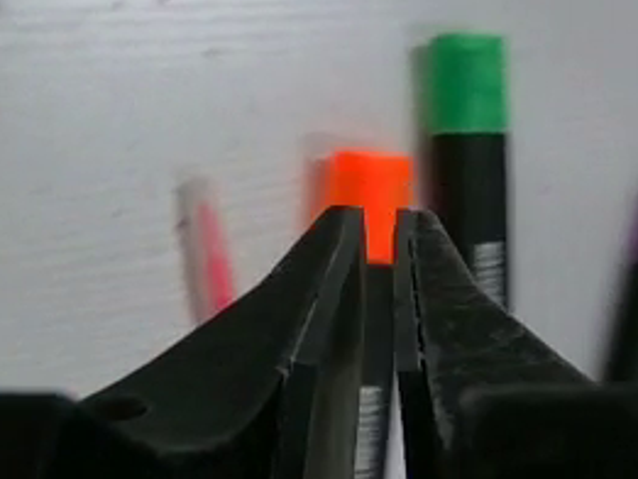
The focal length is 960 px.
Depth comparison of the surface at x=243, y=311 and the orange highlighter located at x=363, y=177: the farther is the orange highlighter located at x=363, y=177.
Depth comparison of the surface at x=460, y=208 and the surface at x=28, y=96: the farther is the surface at x=460, y=208.
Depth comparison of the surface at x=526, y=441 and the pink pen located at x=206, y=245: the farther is the pink pen located at x=206, y=245.
